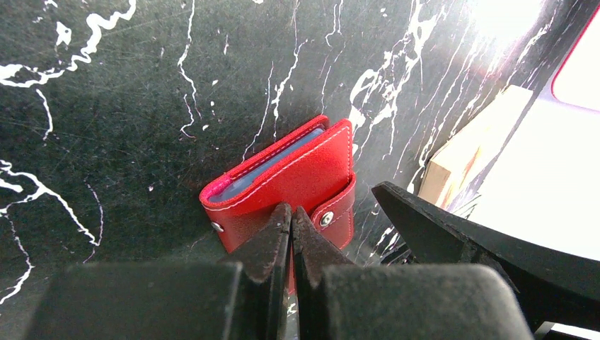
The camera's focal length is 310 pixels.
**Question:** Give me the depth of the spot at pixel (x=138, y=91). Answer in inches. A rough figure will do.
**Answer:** It's about 4 inches away.

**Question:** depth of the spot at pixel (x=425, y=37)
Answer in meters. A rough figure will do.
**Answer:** Depth: 0.18 meters.

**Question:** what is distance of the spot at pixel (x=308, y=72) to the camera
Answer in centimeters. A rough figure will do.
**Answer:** I'd estimate 13 centimeters.

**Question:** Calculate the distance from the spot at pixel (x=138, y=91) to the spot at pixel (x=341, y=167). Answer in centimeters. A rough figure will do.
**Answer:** About 10 centimeters, straight-line.

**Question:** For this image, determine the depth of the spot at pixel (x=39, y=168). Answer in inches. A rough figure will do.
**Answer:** It's about 3 inches away.

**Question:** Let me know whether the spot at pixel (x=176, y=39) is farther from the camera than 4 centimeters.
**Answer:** Yes

